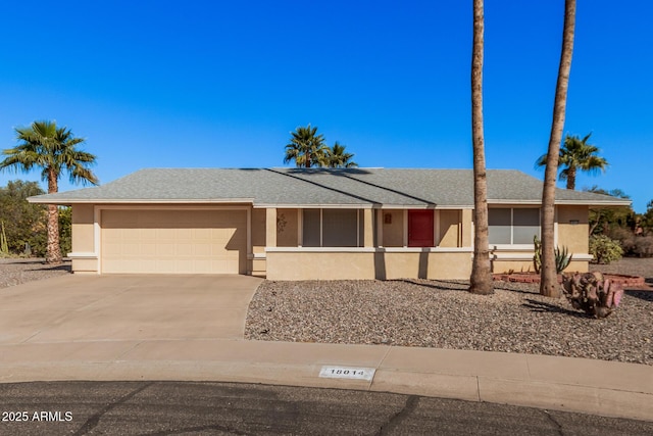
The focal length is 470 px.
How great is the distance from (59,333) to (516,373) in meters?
7.45

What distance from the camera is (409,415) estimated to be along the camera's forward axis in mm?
4859

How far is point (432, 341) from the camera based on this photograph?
757 cm

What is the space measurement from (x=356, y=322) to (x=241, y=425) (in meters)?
4.55

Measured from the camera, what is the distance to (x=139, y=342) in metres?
7.60

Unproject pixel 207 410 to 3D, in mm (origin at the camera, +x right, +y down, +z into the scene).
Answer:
(-1254, 2035, 4953)

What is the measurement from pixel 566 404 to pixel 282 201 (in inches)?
429

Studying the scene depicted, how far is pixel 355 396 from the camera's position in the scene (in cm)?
539

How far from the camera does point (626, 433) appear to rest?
4449mm

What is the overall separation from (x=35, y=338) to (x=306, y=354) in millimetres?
4720

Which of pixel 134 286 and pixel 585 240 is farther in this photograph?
pixel 585 240

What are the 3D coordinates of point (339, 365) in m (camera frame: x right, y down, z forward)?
(0.17, 1.99, 6.37)

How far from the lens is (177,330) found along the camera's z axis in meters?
8.43

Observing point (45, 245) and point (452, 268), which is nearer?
point (452, 268)

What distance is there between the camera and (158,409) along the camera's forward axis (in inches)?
197

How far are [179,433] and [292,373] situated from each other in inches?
75.1

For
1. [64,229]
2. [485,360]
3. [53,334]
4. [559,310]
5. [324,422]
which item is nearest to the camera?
[324,422]

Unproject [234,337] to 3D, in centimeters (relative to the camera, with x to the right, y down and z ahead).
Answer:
(-155, 201, 789)

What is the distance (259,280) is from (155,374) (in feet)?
28.5

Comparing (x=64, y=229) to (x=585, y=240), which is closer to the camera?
(x=585, y=240)

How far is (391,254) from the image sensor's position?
15055mm

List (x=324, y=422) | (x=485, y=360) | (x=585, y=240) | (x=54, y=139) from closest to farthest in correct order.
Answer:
(x=324, y=422)
(x=485, y=360)
(x=585, y=240)
(x=54, y=139)

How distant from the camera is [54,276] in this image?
1609 cm
